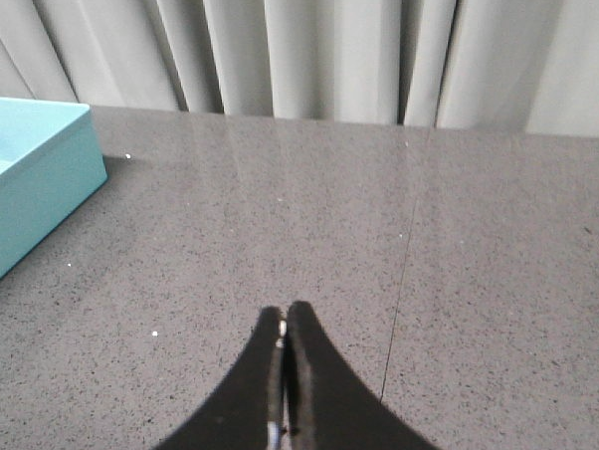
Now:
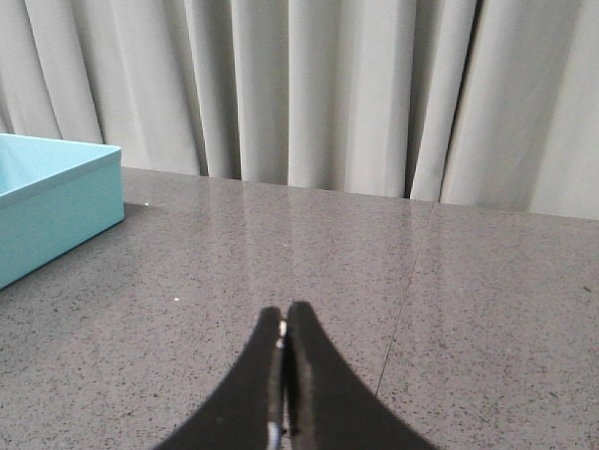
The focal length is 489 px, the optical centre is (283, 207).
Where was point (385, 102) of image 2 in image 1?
[375, 23]
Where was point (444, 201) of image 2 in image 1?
[440, 125]
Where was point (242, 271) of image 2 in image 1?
[239, 237]
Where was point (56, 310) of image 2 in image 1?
[57, 302]
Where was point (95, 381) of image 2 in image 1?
[110, 386]
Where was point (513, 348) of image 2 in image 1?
[516, 311]
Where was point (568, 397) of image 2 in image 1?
[570, 365]
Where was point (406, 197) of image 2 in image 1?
[400, 123]
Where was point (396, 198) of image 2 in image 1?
[390, 126]
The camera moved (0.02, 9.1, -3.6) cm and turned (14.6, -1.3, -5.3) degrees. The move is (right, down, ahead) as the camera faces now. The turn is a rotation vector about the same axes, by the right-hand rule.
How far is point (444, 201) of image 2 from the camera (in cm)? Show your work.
In image 1: (440, 125)
Lens distortion: small
Without the rotation = (440, 125) rotated by (-14.6, 1.3, 5.3) degrees = (452, 266)
Disparity in y = 266 - 201 = 65 px
Pixels from centre = 266 - 207 = 59 px
Depth = (focal length × move down - pixels from centre × move ahead) / disparity = (489 × 9.1 - 59 × (-3.6)) / 65 = (4449.9 - (-212.4)) / 65 = 4662.3 / 65 = 71.7 cm
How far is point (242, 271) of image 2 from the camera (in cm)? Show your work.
In image 1: (239, 237)
Lens distortion: small
Without the rotation = (239, 237) rotated by (-14.6, 1.3, 5.3) degrees = (240, 363)
Disparity in y = 363 - 271 = 92 px
Pixels from centre = 363 - 207 = 156 px
Depth = (focal length × move down - pixels from centre × move ahead) / disparity = (489 × 9.1 - 156 × (-3.6)) / 92 = (4449.9 - (-561.6)) / 92 = 5011.5 / 92 = 54.5 cm
